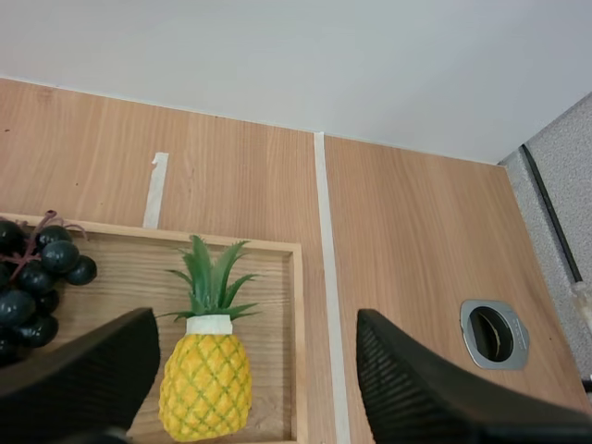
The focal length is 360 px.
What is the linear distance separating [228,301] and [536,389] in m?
0.321

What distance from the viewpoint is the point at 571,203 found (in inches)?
15.71

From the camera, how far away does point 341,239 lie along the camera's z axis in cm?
36.3

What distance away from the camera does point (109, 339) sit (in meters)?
0.087

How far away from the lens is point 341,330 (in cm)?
32.0

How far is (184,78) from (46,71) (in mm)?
125

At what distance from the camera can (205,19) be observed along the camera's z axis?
29.1cm

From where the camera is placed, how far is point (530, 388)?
13.79 inches

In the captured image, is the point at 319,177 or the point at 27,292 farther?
the point at 319,177

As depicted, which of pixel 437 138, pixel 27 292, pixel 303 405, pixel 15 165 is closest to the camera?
pixel 27 292

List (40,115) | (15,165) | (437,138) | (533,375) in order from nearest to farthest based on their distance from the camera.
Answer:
(15,165), (40,115), (533,375), (437,138)

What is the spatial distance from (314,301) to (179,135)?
0.696 feet

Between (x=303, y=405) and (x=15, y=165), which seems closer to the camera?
(x=303, y=405)

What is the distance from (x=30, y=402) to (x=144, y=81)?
1.131ft

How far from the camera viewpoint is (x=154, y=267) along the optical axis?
289 millimetres

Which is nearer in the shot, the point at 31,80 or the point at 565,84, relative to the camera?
the point at 31,80

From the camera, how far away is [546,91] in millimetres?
376

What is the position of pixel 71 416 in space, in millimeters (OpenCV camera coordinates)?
(-47, 39, 73)

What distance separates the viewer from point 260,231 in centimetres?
34.0

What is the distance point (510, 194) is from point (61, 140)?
51.6 cm

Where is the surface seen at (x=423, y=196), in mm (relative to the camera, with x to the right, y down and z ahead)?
(147, -34, 422)

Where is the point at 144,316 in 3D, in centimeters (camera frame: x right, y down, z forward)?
(-4.6, 2.7, 10.6)
